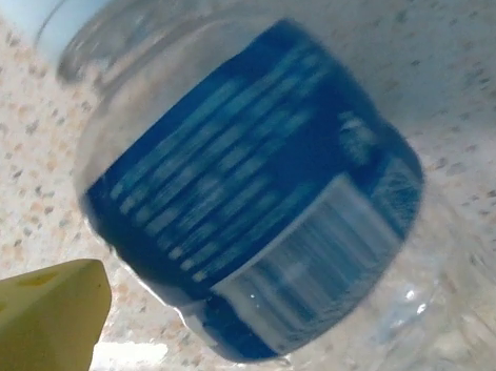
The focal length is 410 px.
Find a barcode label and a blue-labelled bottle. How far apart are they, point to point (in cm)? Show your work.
Barcode label: pixel (301, 284), depth ≈ 6.9 cm
Blue-labelled bottle: pixel (243, 174), depth ≈ 6.6 cm
Offset in the image plane ≈ 2.1 cm
Depth offset = 6.9 − 6.6 = 0.3 cm
Straight-line distance = √(offset in the image plane² + depth offset²) = √(2.1² + 0.3²) = 2.1 cm
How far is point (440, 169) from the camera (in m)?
0.137
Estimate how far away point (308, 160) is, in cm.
6.8
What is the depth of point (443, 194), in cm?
13.8
